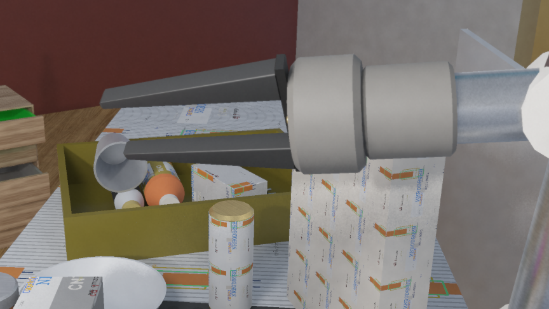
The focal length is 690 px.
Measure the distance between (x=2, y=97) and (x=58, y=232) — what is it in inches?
55.24

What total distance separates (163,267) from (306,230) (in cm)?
24.5

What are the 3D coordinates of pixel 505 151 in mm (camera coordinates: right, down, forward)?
(465, -7, 1380)

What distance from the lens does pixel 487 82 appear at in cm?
41.4

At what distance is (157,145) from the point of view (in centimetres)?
48.8

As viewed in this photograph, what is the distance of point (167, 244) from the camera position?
95.7cm

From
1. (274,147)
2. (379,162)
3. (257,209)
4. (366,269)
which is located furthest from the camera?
(257,209)

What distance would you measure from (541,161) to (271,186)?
1.549 feet

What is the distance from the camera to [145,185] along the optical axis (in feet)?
3.541

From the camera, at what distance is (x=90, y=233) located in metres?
0.916

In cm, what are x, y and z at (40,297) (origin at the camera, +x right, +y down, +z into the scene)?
(-19.9, 12.2, 58.3)

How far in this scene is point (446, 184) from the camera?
6.061 feet

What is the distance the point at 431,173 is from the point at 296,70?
0.244m

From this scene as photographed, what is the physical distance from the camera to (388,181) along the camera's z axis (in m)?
0.610

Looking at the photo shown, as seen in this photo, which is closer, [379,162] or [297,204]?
[379,162]

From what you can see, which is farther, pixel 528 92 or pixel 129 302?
pixel 129 302

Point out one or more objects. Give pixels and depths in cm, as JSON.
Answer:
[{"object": "bottle", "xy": [162, 184], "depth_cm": 105.9}, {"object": "can", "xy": [230, 256], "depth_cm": 79.4}, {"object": "cup", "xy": [117, 165], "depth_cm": 114.0}, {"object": "box", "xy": [365, 237], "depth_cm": 66.1}]

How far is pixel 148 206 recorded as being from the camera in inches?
36.91
